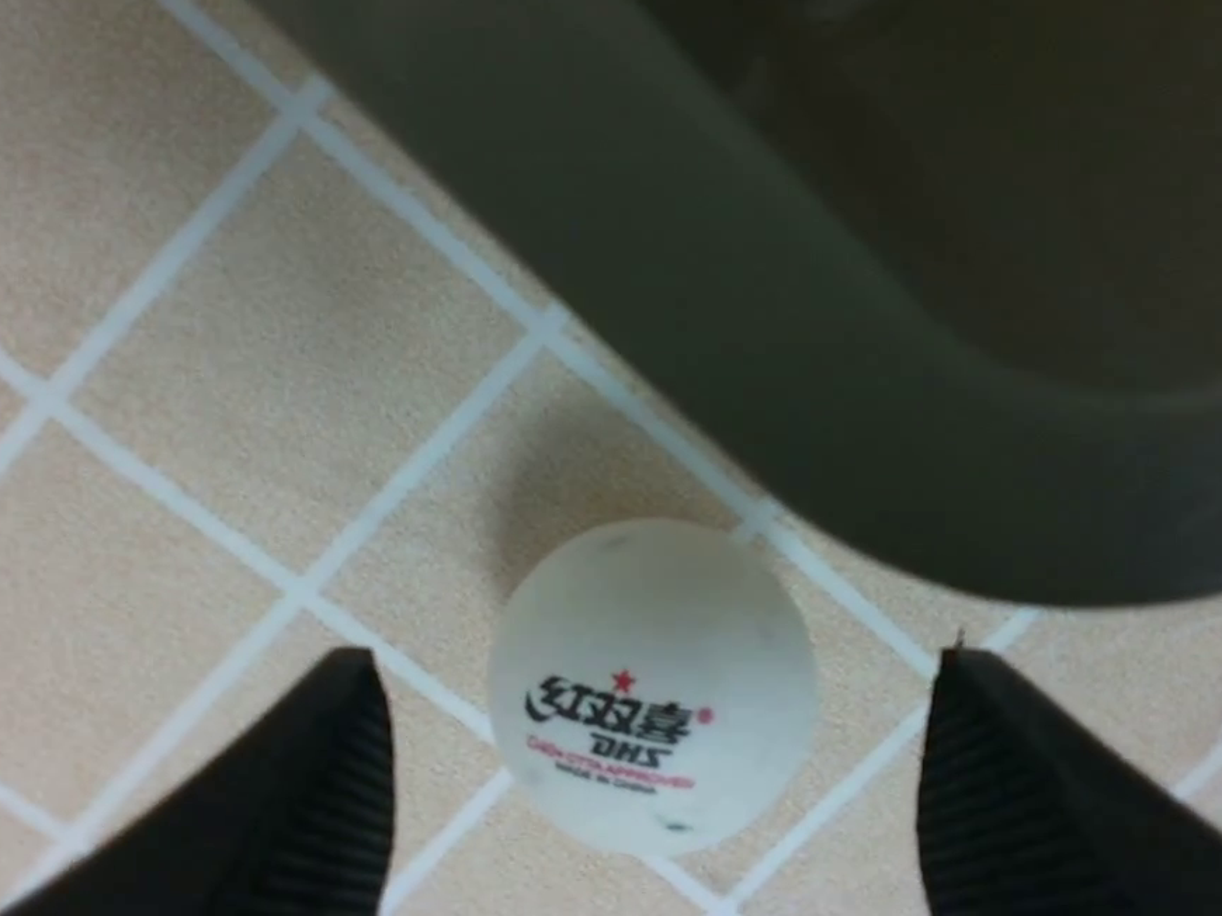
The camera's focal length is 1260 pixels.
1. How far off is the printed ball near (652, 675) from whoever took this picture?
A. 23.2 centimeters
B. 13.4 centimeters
B
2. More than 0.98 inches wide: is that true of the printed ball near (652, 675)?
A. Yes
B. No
A
